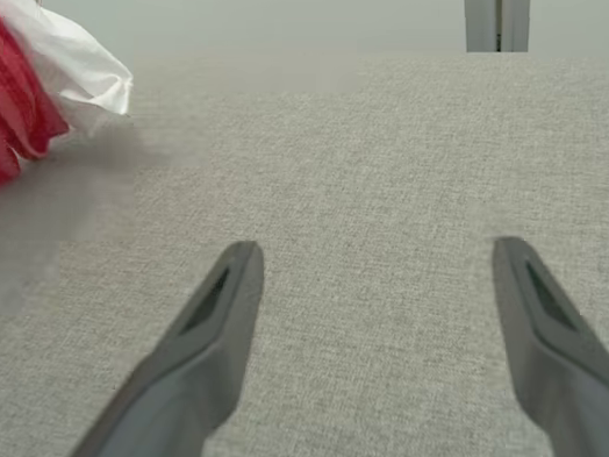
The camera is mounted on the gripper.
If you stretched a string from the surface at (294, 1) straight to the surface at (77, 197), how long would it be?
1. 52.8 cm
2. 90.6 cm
1
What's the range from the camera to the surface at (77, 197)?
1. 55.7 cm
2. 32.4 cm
2
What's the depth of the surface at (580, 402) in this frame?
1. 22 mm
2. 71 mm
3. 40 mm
2
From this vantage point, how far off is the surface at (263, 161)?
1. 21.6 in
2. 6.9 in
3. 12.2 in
3
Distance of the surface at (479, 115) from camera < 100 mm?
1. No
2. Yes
1
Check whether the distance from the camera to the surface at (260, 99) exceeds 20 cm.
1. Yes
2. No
1
